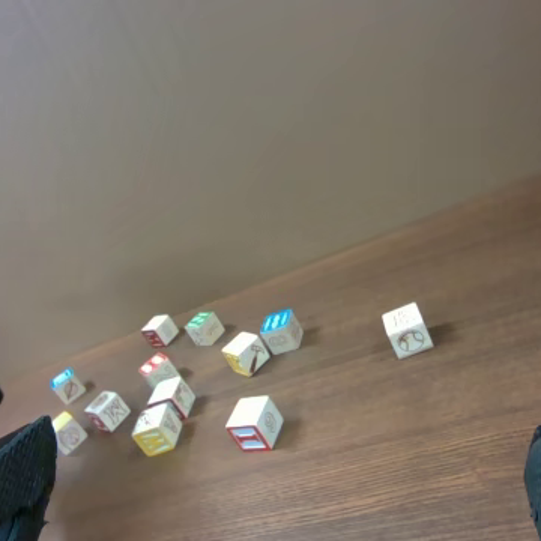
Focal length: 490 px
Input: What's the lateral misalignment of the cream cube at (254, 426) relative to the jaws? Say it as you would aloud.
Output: Three centimetres to the left
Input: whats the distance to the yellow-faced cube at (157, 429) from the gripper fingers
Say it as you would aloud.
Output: Thirty-six centimetres
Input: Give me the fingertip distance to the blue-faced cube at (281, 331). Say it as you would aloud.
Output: Thirty-eight centimetres
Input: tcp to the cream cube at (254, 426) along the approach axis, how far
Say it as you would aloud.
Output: Twenty-one centimetres
